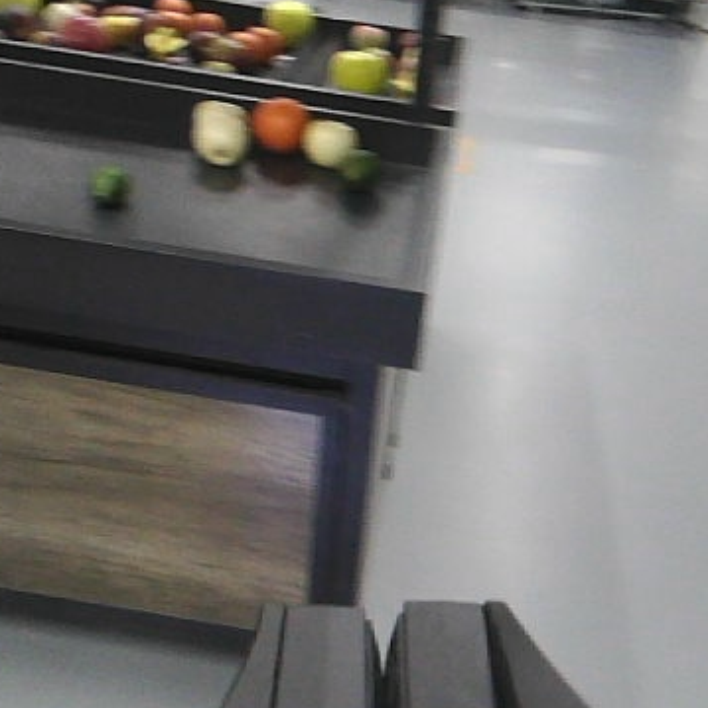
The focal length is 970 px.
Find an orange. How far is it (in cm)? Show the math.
Position in the image: (277, 121)
Endpoints: (268, 149), (287, 99)
Apparent span = sqrt((287 - 268)**2 + (149 - 99)**2) = 53 px
Actual span ~ 8.5 cm
Depth = focal length * actual span / apparent span = 970 * 8.5 / 53 = 155.6 cm
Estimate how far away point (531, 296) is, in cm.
293.1
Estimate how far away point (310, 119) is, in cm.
164.3
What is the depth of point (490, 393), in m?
2.379
